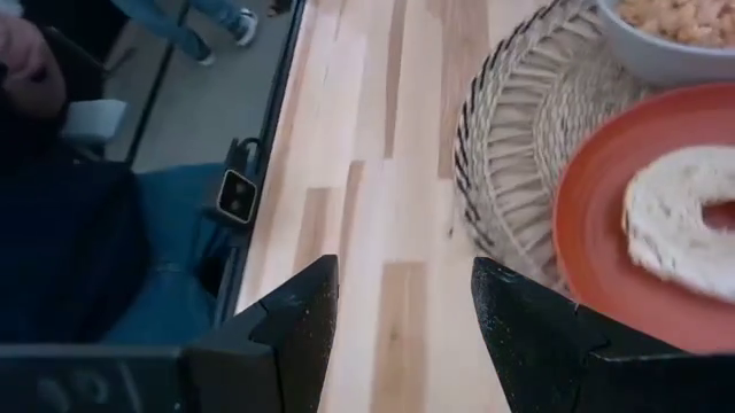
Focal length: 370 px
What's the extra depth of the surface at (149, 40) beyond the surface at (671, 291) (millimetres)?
2537 mm

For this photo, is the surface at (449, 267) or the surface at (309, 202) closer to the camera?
the surface at (449, 267)

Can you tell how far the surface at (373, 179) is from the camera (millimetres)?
361 mm

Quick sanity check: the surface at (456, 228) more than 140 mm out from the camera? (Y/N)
Y

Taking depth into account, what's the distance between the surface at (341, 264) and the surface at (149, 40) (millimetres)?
3202 mm

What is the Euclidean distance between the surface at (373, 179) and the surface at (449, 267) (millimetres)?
115 mm

